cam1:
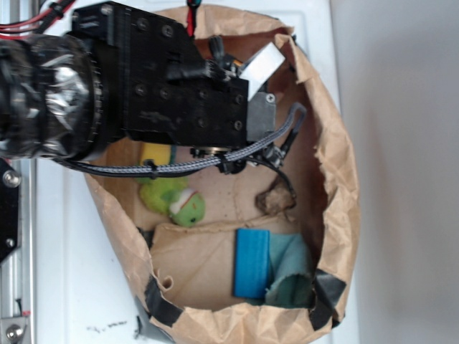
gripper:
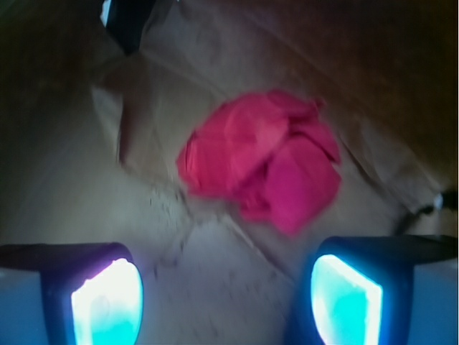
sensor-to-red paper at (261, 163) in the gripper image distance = 6.7 cm
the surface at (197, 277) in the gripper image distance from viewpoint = 10.0 cm
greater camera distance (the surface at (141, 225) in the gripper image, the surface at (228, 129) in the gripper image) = the surface at (141, 225) in the gripper image
